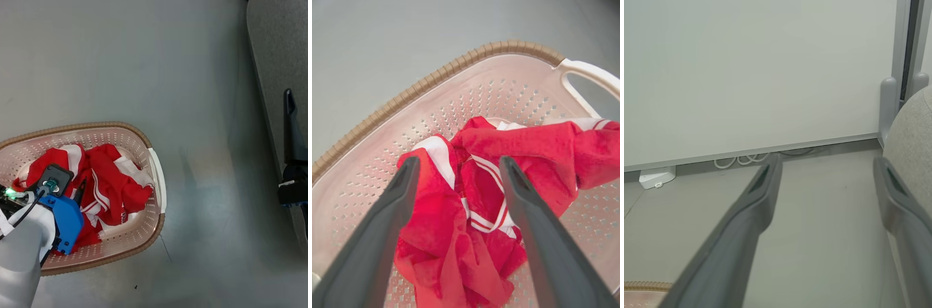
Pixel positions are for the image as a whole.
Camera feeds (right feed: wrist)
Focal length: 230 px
<question>Find the distance between the white partition panel near x=718, y=67 and the camera.</question>
<answer>about 53.9 cm</answer>
<question>Taking 140 cm as the threshold, is the surface at x=694, y=243 beyond it from the camera? Write 1 for yes and 0 for no.</question>
<answer>0</answer>
<question>What's the distance to the surface at x=766, y=133 from the camera position?</question>
<answer>about 64.3 cm</answer>
